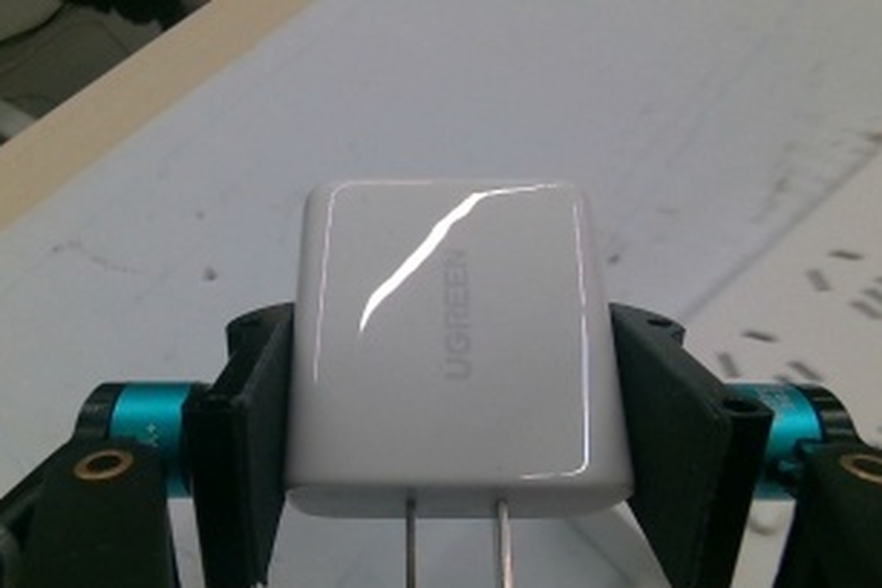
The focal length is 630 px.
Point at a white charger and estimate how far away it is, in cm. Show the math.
Pixel: (456, 425)
Endpoints: (292, 402), (621, 402)
Size in pixels = 621 - 292 = 329 px
Real size ≈ 4.9 cm
Distance from the camera = focal length * real size / size in pixels = 630 * 4.9 / 329 = 9.4 cm
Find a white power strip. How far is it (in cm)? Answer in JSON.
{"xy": [860, 312], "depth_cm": 17.3}
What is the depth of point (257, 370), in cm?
8.3
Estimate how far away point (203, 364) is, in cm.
21.8
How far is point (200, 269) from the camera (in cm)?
24.0
